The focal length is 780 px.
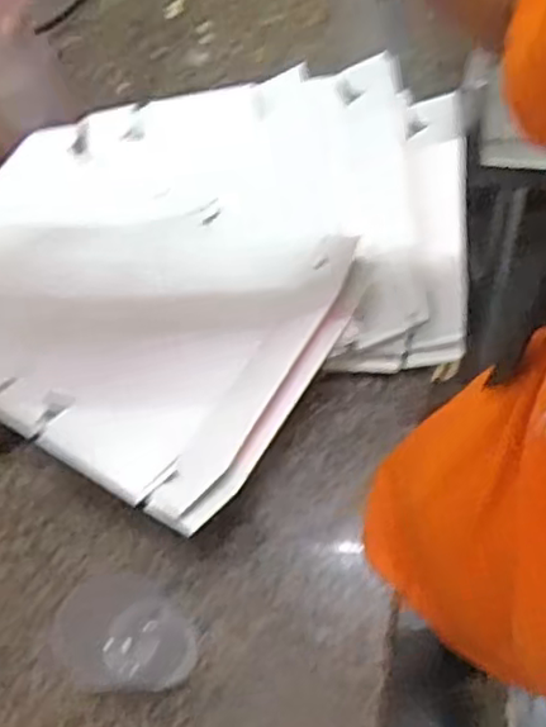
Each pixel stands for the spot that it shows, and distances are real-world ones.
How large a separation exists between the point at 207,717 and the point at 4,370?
13.75 inches

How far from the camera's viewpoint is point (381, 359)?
0.69 meters

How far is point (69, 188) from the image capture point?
0.81 meters

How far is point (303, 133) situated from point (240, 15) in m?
0.22

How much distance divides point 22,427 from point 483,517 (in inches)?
16.23

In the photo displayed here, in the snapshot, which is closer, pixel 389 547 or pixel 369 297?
pixel 389 547

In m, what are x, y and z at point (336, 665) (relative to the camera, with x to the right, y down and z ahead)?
(0.051, 0.247, 0.610)

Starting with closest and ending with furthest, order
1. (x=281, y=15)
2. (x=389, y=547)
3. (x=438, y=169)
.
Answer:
(x=389, y=547)
(x=438, y=169)
(x=281, y=15)

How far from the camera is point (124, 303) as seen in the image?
0.74 metres

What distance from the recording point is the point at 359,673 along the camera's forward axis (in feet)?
1.98

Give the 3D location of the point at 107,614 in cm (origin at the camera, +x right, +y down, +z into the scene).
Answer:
(-14.0, 21.4, 65.6)

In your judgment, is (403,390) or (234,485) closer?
(234,485)

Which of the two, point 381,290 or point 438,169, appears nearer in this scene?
point 381,290

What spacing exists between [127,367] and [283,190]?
244mm

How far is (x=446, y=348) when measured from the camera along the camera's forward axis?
26.79 inches

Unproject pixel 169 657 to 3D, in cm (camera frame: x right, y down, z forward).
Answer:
(-8.6, 24.5, 63.3)

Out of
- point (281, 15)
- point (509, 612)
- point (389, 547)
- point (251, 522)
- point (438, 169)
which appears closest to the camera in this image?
point (509, 612)

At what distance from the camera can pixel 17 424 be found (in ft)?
2.28

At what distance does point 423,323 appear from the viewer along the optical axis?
26.95 inches

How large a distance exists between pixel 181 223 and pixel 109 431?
235 mm

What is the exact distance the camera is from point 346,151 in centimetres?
81.5

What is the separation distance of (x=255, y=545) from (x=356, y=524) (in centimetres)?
8.8

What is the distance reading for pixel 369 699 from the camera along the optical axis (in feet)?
1.94
